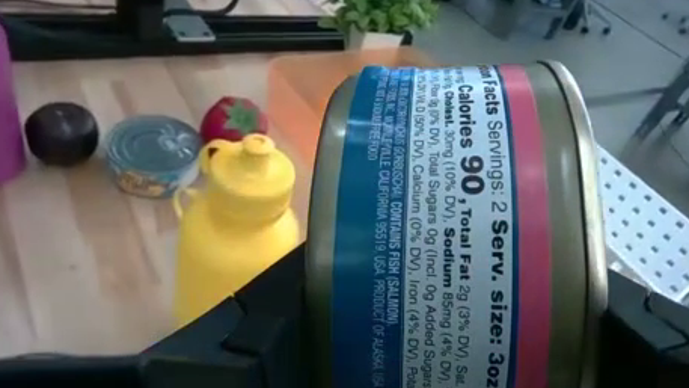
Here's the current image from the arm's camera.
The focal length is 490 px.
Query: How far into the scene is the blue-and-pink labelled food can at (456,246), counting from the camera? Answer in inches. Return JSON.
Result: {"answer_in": 2.8}
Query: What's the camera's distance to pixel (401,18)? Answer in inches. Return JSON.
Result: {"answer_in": 26.5}
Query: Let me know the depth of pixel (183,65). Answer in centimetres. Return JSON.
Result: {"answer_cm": 64.2}
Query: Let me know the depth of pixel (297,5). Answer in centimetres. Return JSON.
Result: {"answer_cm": 84.6}
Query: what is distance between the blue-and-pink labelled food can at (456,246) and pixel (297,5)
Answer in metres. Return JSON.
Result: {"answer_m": 0.850}
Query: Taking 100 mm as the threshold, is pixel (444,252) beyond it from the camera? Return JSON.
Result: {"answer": false}
